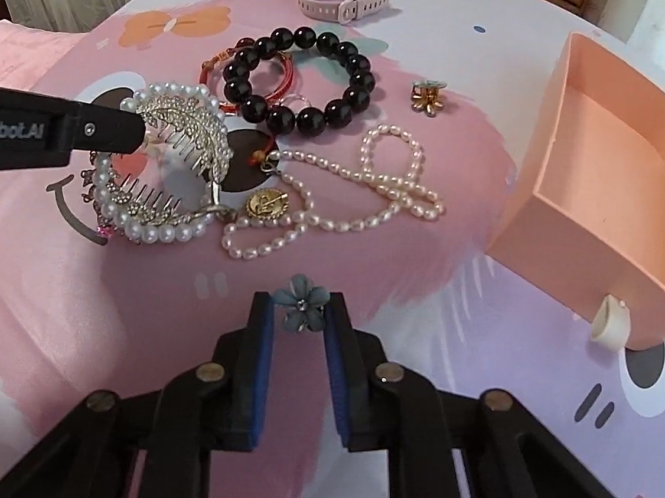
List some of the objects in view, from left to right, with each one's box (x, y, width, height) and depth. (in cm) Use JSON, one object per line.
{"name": "pearl hair comb", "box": [82, 83, 151, 161], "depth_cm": 16.2}
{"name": "red cord bracelet", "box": [198, 44, 97, 69], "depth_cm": 20.4}
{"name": "pearl necklace", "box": [221, 125, 224, 135], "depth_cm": 16.5}
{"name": "black bead bracelet", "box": [223, 26, 153, 111], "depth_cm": 17.8}
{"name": "gold flower hair clip", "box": [411, 80, 36, 38], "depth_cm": 19.0}

